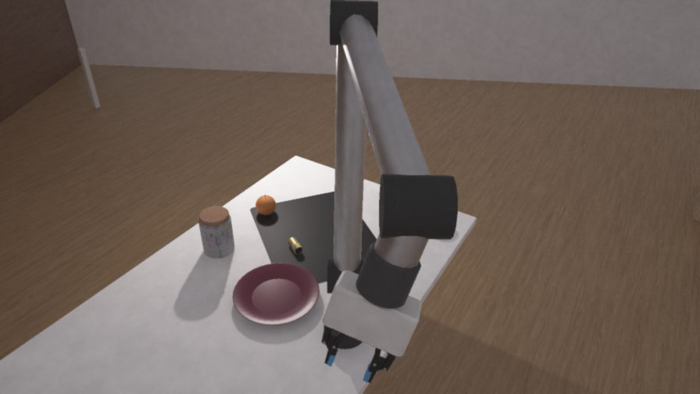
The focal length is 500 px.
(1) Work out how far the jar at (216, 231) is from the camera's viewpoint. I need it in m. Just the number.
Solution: 1.38
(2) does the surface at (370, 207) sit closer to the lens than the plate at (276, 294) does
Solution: No.
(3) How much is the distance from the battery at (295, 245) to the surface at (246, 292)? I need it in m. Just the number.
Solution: 0.21
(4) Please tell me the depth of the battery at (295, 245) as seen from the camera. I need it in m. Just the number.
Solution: 1.46
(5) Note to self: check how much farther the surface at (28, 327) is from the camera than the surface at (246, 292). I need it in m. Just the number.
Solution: 0.80
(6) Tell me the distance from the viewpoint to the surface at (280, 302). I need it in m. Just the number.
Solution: 1.30
